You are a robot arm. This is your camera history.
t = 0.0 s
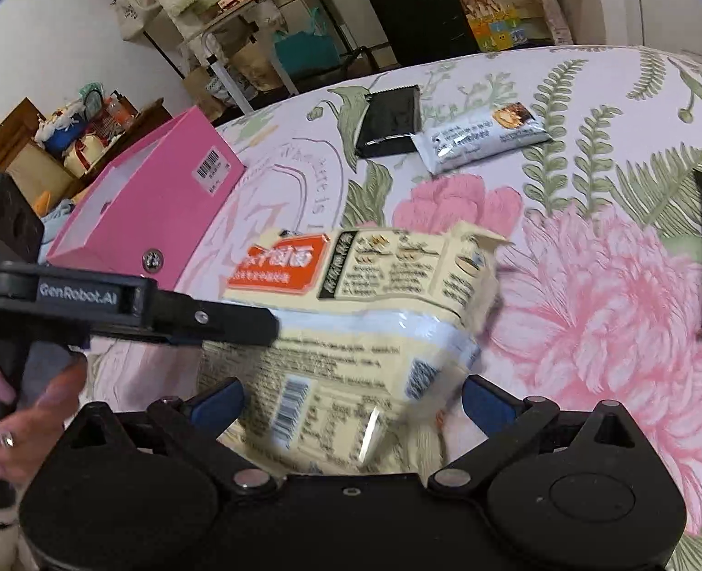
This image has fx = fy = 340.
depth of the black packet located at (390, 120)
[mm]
~289 millimetres
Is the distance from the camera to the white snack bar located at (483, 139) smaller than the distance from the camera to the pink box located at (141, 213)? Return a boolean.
true
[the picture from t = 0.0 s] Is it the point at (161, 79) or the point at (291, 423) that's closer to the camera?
the point at (291, 423)
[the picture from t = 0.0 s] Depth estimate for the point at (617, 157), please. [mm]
~174 millimetres
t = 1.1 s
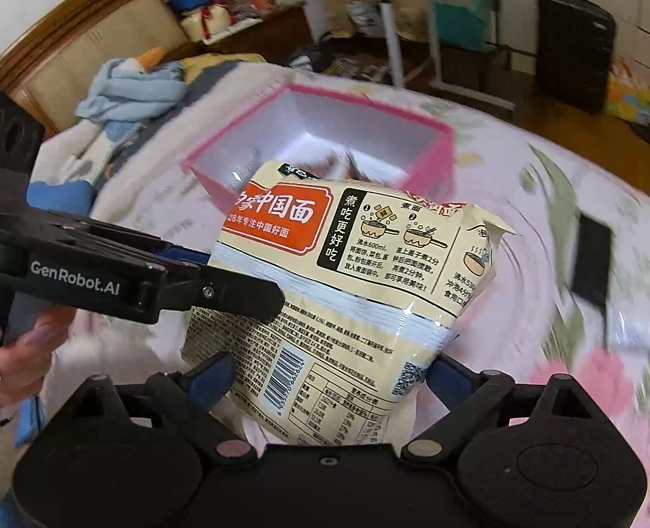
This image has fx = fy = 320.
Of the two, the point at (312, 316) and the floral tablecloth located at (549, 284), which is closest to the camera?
the point at (312, 316)
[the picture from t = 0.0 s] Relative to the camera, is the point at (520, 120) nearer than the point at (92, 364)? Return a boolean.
true
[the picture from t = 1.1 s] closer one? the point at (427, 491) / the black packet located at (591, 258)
the point at (427, 491)
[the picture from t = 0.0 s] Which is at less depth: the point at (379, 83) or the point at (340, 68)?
the point at (379, 83)
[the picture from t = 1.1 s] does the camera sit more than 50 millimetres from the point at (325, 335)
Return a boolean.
true
